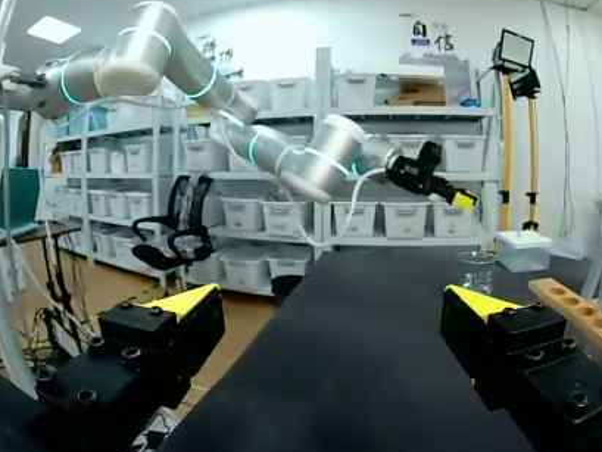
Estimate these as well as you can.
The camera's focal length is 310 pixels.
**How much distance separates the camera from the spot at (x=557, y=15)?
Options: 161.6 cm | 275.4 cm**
161.6 cm

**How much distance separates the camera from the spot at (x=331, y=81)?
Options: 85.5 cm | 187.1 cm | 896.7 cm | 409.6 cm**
187.1 cm

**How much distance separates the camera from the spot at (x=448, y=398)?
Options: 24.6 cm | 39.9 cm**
24.6 cm

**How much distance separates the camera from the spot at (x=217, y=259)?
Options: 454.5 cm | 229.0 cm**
229.0 cm

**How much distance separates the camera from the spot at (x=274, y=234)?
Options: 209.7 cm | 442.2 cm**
209.7 cm

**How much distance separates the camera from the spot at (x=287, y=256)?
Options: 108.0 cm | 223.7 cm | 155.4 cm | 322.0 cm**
223.7 cm

